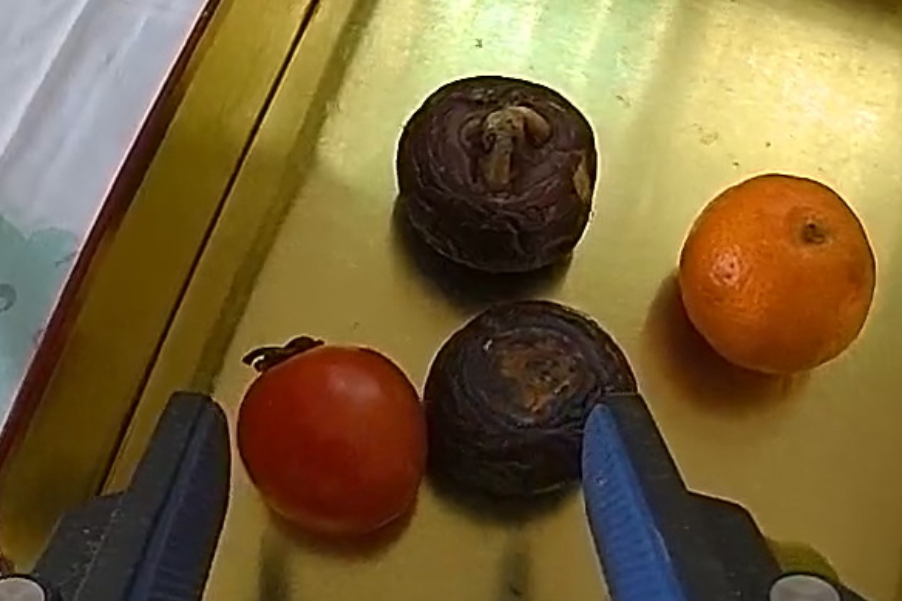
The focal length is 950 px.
**Question:** A person facing the same way as the camera: which side of the red tomato at pixel (331,417) is the dark brown fruit at pixel (493,159) on for them, left or right?
A. right B. left
**Answer:** A

**Question:** If the red tomato at pixel (331,417) tows the dark brown fruit at pixel (493,159) behind it, which way is the pair heading in the image, left or right?
A. right B. left
**Answer:** B

